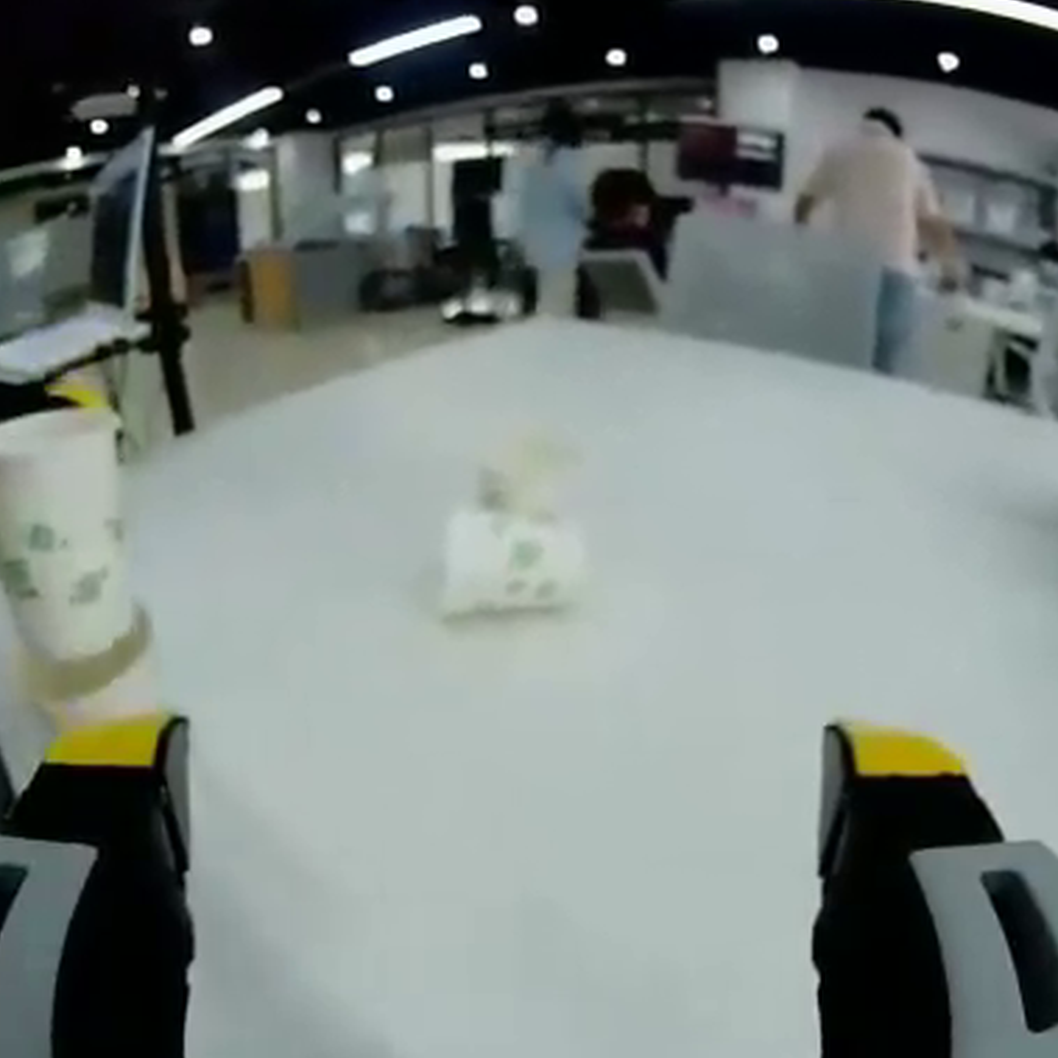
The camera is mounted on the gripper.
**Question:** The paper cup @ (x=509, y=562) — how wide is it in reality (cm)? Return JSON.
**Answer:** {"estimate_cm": 5.8}

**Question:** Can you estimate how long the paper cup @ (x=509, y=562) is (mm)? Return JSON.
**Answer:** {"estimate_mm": 87}

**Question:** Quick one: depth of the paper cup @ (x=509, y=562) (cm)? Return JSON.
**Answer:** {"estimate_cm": 35.1}

